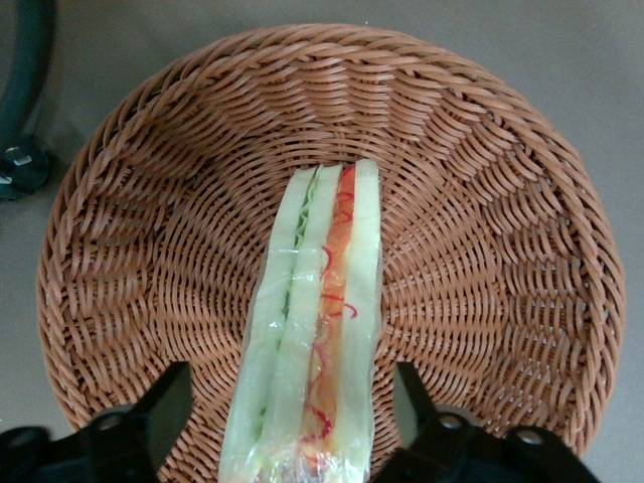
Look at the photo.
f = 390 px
**Question:** Which is the closer one to the gripper tips, the sandwich or the basket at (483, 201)?
**Answer:** sandwich

